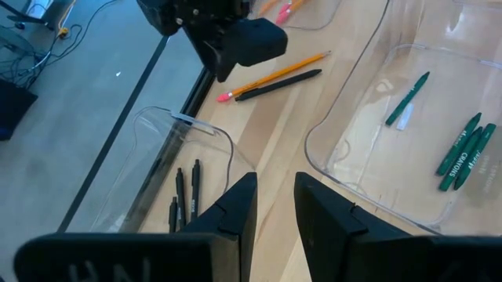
Prompt: Looking at this image, if the gripper moves 0.14 meters forward, will the fingertips travel beyond the pencil @ [236, 92]?
Response: No.

Prompt: Would moving the gripper to the right take it away from the pencil @ [236, 92]?
Response: Yes.

Prompt: which way does the pencil @ [236, 92] need to move to get to the pen bin @ [436, 36]? left or right?
Response: Right.

Prompt: In the wrist camera image, which vertical direction is the pen bin @ [436, 36] from the pencil @ [236, 92]? Reply with down or up.
Response: Up.

